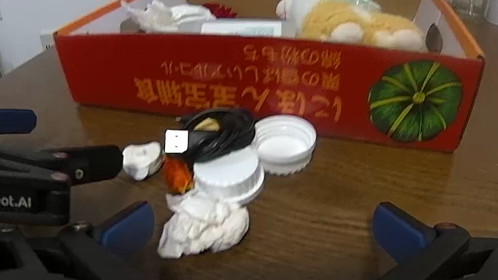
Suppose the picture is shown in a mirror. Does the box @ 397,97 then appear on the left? yes
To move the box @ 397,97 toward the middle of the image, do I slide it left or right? left
